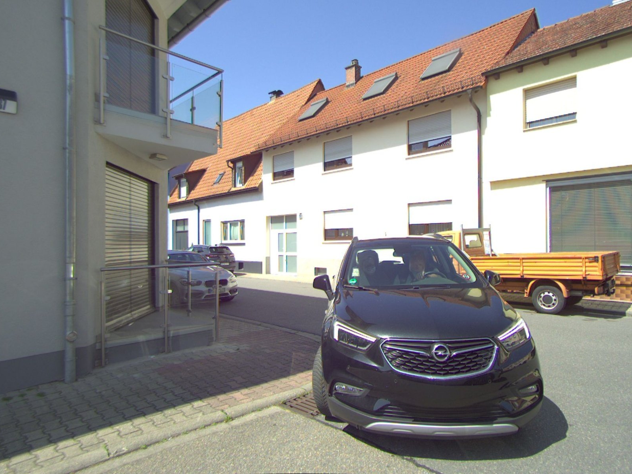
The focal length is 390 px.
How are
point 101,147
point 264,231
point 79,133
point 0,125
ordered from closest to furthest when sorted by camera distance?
1. point 0,125
2. point 79,133
3. point 101,147
4. point 264,231

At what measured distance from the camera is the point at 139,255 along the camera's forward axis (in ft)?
21.1

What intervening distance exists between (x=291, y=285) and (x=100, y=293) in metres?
9.15

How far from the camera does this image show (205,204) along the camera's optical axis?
2467 centimetres

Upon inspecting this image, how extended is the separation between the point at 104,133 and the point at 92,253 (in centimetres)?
149

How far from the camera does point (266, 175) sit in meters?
20.3

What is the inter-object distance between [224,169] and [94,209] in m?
20.4

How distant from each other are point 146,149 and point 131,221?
4.00 ft

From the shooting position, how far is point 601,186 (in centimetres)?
1070

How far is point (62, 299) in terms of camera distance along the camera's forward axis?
4.24 meters

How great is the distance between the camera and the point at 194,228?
25688mm

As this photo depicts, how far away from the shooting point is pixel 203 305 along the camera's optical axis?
32.3ft

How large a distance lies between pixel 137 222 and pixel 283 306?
4052 mm

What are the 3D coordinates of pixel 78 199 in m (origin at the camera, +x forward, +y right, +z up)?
(4.43, -2.76, 0.42)

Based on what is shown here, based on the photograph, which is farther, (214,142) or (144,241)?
(144,241)

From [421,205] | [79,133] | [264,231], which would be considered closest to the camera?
[79,133]

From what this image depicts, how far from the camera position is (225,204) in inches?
905

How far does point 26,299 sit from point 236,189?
59.5 ft

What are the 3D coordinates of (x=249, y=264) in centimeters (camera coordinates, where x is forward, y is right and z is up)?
(2135, -372, -146)

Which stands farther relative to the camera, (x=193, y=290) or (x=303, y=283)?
(x=303, y=283)

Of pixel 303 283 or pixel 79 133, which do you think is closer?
pixel 79 133

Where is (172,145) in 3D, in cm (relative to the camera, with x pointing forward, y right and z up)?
(549, -205, 126)

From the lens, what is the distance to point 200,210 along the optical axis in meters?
25.1
